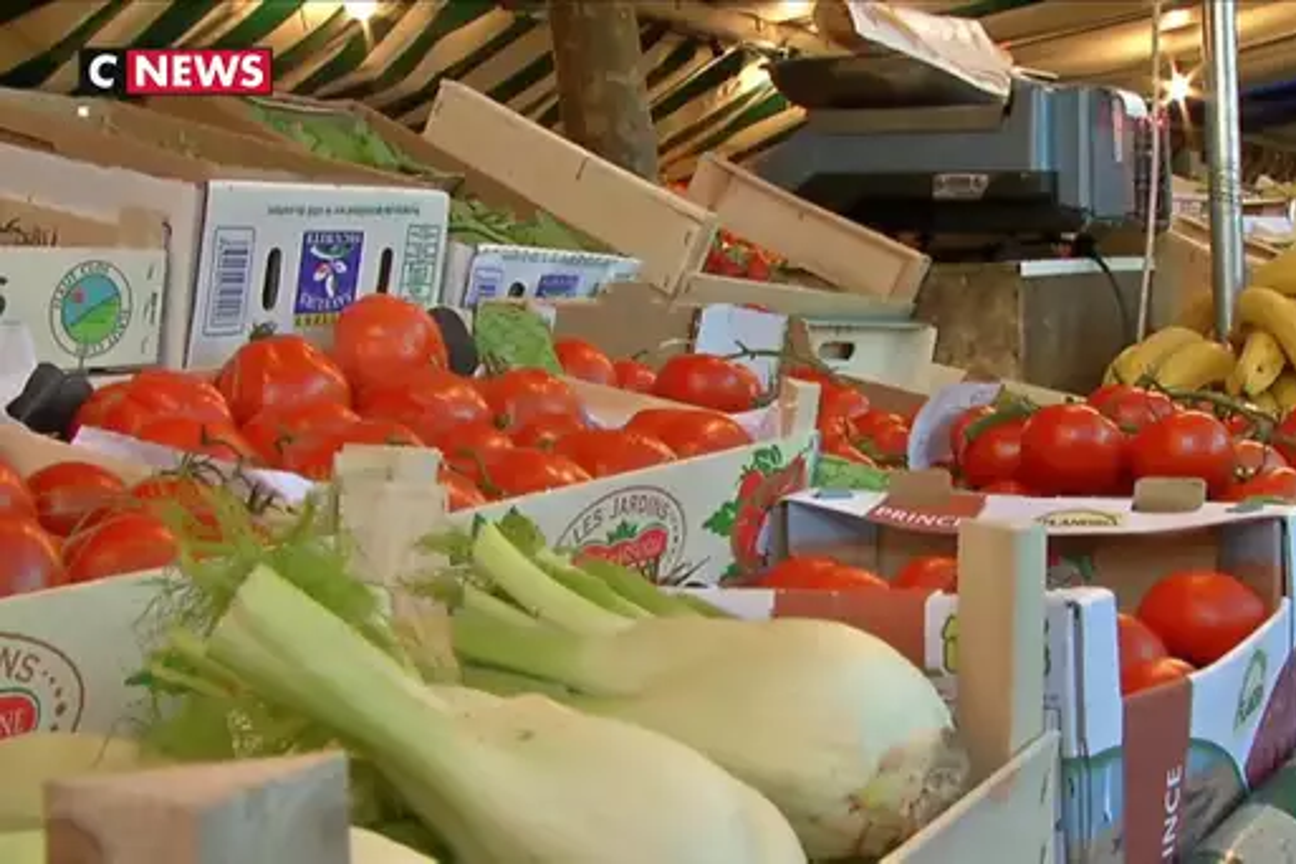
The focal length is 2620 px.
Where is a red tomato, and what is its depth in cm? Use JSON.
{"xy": [155, 402], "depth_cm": 169.3}
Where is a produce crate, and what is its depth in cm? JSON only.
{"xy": [574, 185], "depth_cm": 267.4}
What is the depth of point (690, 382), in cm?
192.7
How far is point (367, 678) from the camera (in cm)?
120.0
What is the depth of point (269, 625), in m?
1.194
